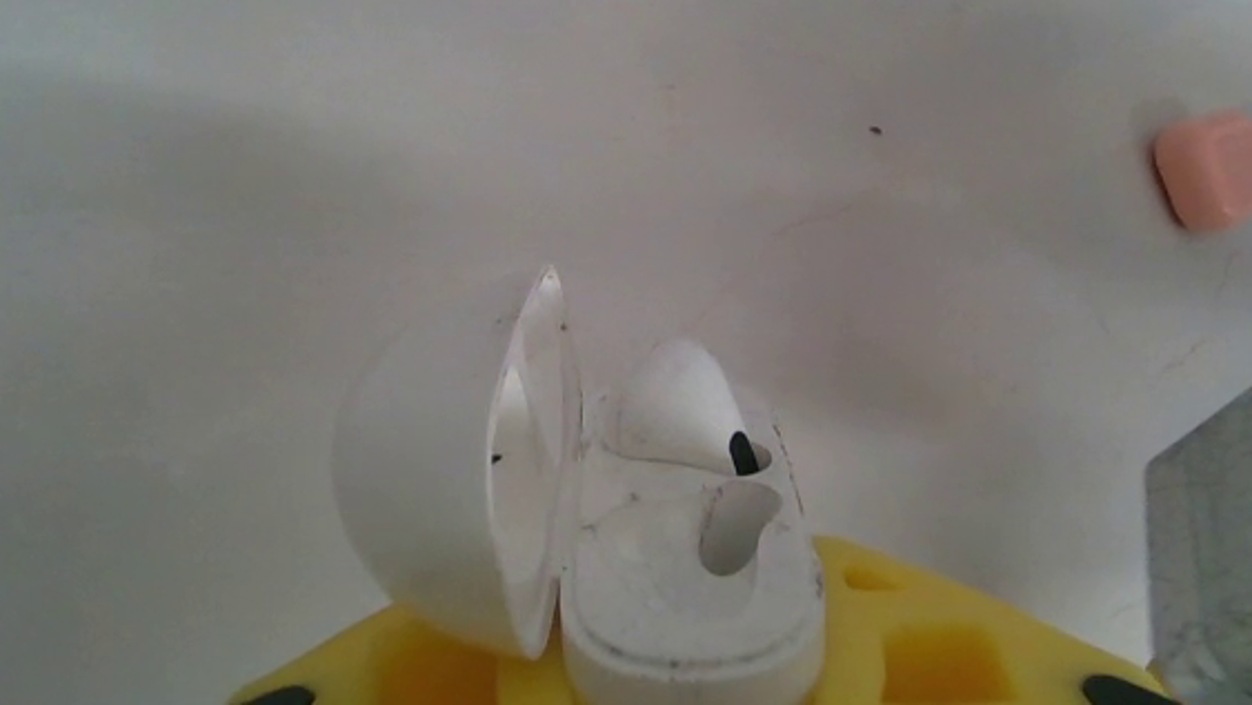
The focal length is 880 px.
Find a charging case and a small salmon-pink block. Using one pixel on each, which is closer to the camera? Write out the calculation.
Charging case: pixel (688, 610), depth ~ 6.3 cm
Small salmon-pink block: pixel (1215, 167), depth ~ 31.8 cm
Depths: 6.3 < 31.8
Closer: charging case
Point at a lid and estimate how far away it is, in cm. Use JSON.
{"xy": [450, 477], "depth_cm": 5.7}
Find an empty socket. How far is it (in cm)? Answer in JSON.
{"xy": [743, 528], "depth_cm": 7.2}
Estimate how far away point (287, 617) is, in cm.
13.6
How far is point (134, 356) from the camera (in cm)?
13.3
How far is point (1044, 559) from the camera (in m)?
0.240
